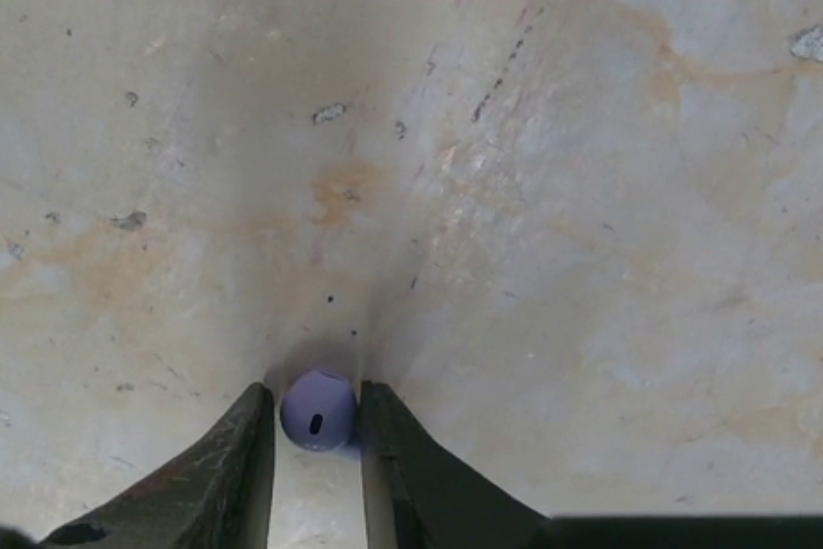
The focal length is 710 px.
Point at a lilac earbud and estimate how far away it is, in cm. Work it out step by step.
Position in the image: (316, 409)
Edges: (309, 449), (328, 373)
Span in the image = √((328 − 309)² + (449 − 373)²) = 78 px
Actual span ≈ 1.6 cm
Distance from the camera = focal length × actual span ÷ span in the image = 710 × 1.6 ÷ 78 = 14.6 cm
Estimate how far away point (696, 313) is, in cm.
14.4
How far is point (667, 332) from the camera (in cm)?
14.6
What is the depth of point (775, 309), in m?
0.144
